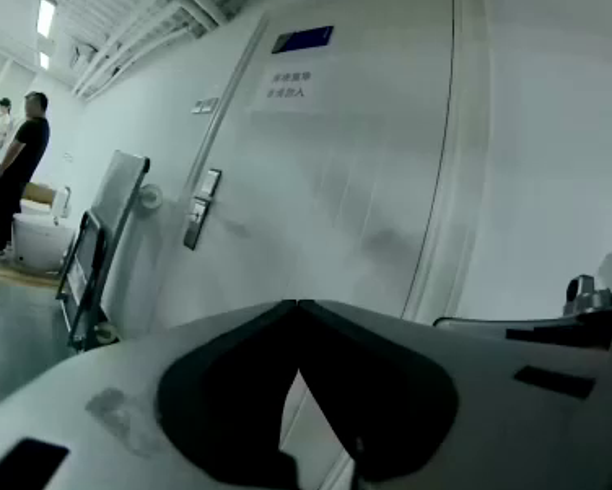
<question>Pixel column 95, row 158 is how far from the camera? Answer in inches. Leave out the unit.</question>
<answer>82.5</answer>
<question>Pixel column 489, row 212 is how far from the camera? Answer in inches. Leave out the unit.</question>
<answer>19.3</answer>
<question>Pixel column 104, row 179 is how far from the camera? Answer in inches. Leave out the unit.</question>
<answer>47.4</answer>
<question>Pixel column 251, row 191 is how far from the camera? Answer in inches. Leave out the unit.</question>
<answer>31.9</answer>
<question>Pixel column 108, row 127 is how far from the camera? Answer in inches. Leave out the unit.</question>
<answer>80.9</answer>
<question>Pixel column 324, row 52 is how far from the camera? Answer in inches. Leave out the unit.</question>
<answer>28.8</answer>
